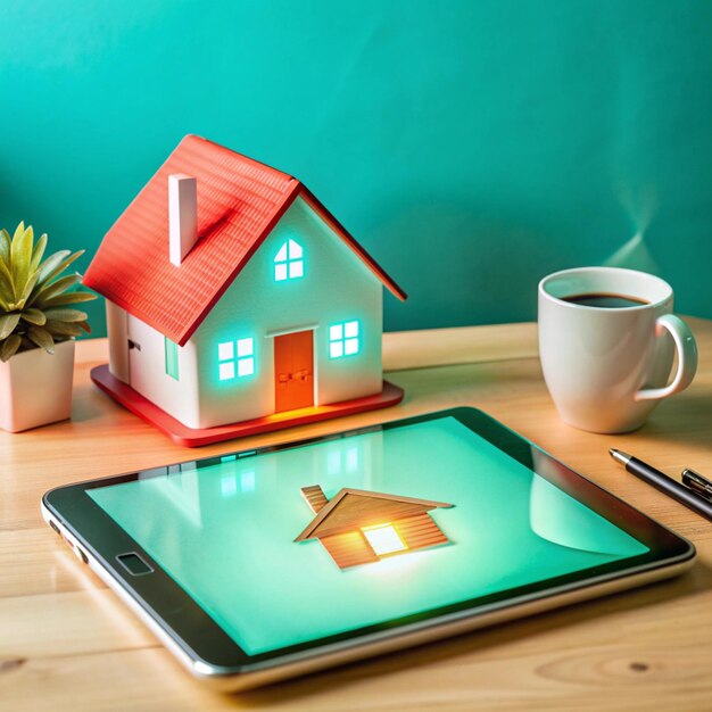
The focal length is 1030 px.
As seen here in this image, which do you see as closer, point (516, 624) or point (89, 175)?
point (516, 624)

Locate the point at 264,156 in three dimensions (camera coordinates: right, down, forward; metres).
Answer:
(-0.10, -0.22, 1.15)

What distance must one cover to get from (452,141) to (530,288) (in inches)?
8.3

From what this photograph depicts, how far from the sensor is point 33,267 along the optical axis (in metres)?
0.90

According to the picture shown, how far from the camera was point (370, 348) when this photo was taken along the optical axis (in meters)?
0.99

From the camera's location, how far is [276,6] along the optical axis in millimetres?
1098

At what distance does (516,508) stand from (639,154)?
630mm

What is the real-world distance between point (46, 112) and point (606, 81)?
64 centimetres

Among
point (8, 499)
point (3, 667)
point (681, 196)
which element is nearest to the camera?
point (3, 667)

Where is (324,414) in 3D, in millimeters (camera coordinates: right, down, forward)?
(-29, 55, 962)

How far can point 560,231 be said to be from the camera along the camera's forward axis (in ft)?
4.14

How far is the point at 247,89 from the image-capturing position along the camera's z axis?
3.67 ft

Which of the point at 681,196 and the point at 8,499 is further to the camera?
the point at 681,196

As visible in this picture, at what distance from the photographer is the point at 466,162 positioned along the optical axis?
3.97ft

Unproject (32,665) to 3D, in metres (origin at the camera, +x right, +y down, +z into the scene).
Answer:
(-0.20, 0.19, 0.63)

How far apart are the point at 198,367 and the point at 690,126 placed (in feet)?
2.37

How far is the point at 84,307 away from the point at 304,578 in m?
0.59

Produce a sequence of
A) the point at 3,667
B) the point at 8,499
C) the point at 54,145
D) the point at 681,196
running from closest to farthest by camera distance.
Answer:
the point at 3,667 → the point at 8,499 → the point at 54,145 → the point at 681,196

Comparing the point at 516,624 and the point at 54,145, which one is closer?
the point at 516,624

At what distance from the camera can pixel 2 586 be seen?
71 cm

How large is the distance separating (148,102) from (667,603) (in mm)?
729

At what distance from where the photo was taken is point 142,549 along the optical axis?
0.72 meters

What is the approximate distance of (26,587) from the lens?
71cm
